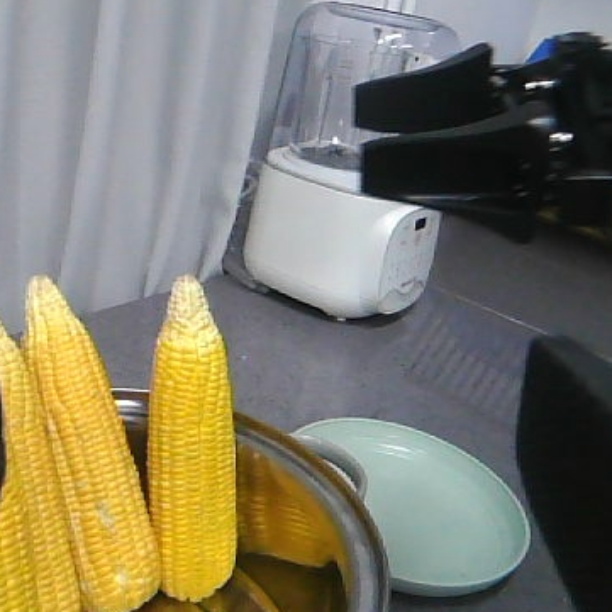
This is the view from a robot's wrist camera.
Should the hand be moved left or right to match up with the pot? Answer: Right.
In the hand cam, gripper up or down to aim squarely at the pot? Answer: Down.
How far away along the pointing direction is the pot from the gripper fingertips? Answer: Around 24.5 cm.
